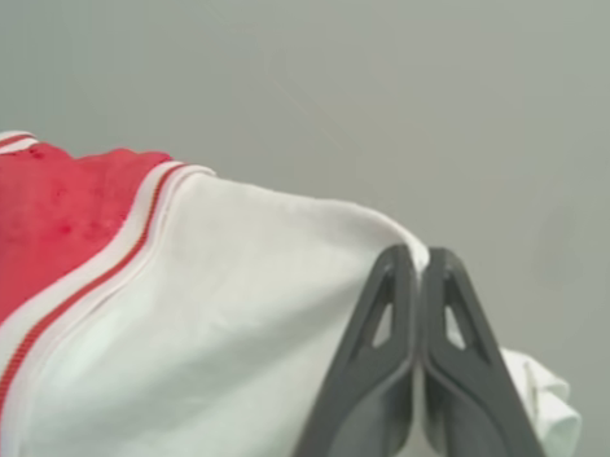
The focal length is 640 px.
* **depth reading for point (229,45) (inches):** 20
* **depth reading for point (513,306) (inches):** 21
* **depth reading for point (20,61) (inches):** 22
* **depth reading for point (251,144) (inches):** 21
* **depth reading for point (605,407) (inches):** 21
